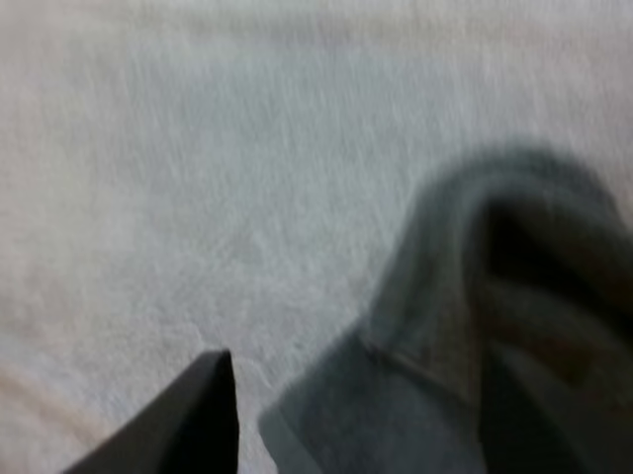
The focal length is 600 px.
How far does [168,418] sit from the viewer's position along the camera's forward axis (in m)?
0.09

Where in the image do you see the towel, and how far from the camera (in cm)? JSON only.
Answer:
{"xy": [444, 297], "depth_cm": 24.7}

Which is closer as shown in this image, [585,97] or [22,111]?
[585,97]

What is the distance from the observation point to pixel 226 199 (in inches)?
11.45

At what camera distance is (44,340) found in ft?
1.06

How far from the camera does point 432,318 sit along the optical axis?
0.25m

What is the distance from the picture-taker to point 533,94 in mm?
253

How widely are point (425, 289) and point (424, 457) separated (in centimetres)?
6.7

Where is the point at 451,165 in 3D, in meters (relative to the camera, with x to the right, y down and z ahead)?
(0.055, -0.035, 0.257)

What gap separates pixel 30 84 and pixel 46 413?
0.18 metres

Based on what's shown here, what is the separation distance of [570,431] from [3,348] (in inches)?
12.82

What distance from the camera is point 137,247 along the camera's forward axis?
30.7 centimetres

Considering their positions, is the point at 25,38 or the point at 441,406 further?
the point at 25,38

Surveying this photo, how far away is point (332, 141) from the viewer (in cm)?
27.3

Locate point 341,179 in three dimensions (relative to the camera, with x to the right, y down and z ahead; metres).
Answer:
(0.008, -0.030, 0.270)

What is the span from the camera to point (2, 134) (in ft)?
1.14

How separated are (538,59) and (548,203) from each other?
0.06 metres
